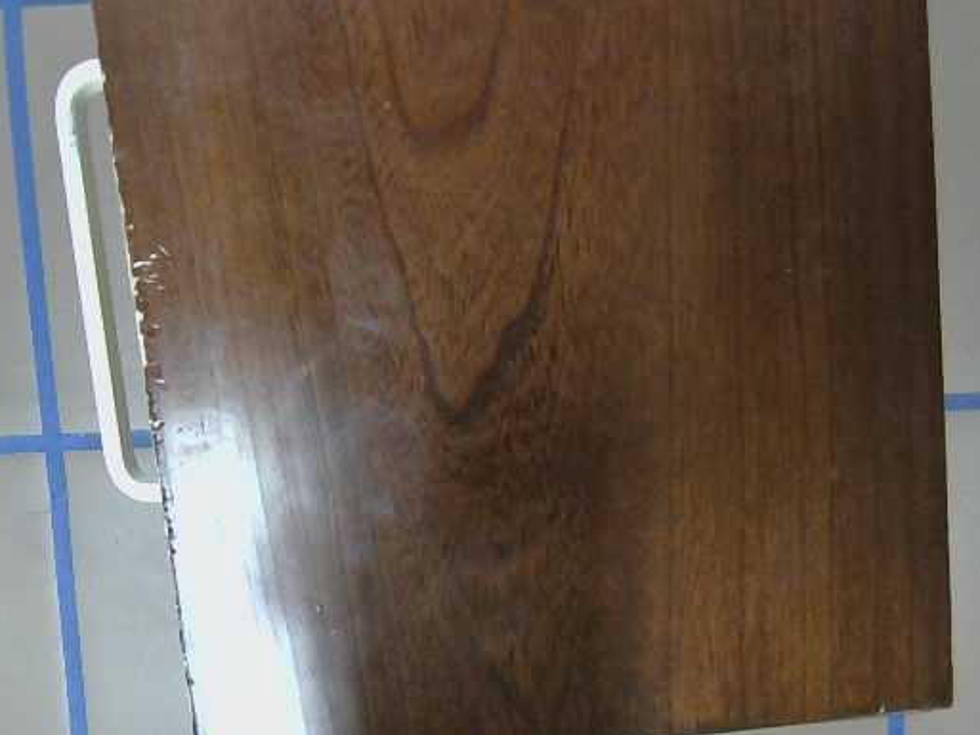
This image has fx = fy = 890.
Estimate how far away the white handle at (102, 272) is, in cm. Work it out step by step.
Physical span ≈ 16.4 cm
Opposite edges: (74, 68), (134, 499)
Apparent span = √((134 − 74)² + (499 − 68)²) = 435 px
Distance = focal length × physical span / apparent span = 890 × 16.4 / 435 = 33.6 cm
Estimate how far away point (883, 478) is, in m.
0.296
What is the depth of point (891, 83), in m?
0.281
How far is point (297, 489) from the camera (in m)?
0.294
